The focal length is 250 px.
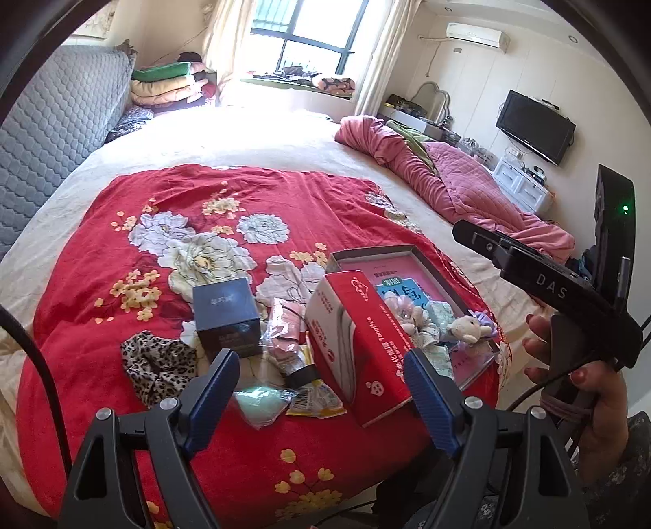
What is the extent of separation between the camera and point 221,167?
60.5 cm

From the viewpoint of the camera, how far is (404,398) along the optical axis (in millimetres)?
219

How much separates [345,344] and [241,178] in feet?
1.70

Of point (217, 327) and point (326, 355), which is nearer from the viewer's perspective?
point (217, 327)

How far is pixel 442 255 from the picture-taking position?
1.934ft

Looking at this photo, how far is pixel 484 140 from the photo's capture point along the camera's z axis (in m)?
1.92

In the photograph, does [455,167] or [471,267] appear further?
[455,167]

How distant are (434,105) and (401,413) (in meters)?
3.90

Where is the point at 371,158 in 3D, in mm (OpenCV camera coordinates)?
(236, -618, 1099)

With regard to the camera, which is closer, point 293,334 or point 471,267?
point 293,334

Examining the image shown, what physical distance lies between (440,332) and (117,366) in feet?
1.57

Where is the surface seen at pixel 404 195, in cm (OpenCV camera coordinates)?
(30.5, -33.4, 85.7)

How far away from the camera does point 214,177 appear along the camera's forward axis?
0.56 metres

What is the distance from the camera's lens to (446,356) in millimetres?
340

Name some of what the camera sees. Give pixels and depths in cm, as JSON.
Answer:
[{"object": "dark blue box", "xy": [228, 318], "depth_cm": 26.0}, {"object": "lilac fabric flower", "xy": [483, 319], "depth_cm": 35.9}, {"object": "leopard scrunchie", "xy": [156, 366], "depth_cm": 23.5}, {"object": "crumpled pink quilt", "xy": [447, 179], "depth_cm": 89.3}, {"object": "red tissue pack", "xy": [366, 349], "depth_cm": 25.3}, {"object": "red floral blanket", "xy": [243, 203], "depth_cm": 53.7}]

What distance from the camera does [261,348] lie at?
30.7 centimetres

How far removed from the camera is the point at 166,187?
49.3 cm

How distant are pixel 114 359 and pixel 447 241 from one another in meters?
0.82
